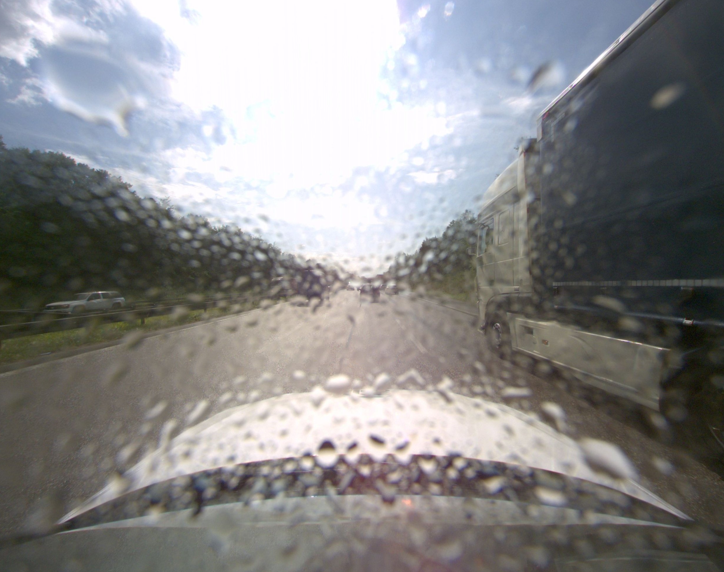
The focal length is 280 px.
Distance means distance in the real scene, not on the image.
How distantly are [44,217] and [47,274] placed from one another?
7.43 metres

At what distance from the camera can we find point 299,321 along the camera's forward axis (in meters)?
11.7

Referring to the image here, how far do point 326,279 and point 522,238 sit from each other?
70.7 feet

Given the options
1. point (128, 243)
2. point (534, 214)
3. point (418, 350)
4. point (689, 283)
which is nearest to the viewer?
point (689, 283)

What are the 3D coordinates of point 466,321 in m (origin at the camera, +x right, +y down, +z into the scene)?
(4.07, 1.34, 11.00)

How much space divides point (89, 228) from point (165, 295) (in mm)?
13021

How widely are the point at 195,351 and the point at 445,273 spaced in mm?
53699

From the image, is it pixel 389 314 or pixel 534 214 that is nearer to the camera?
pixel 534 214

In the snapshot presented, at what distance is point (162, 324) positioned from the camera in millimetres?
10494

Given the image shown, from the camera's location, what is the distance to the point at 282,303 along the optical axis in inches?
948

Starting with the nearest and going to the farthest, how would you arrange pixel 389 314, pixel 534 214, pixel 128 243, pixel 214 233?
pixel 534 214, pixel 389 314, pixel 128 243, pixel 214 233

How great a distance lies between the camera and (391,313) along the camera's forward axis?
46.2 feet

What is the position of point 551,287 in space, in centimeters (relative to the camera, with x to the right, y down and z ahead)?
(275, 3, 411)

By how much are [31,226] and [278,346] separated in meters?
43.1

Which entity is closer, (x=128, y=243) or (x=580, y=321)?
(x=580, y=321)

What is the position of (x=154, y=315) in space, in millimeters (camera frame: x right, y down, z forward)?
(-7516, 1055, 10390)

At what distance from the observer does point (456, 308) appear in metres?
16.4

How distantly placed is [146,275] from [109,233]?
8676 millimetres

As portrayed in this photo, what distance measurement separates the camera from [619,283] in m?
2.97

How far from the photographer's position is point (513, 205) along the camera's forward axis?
5.18m

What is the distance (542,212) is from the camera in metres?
4.47

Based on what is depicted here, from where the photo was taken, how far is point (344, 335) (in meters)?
8.38

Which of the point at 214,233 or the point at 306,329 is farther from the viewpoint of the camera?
the point at 214,233
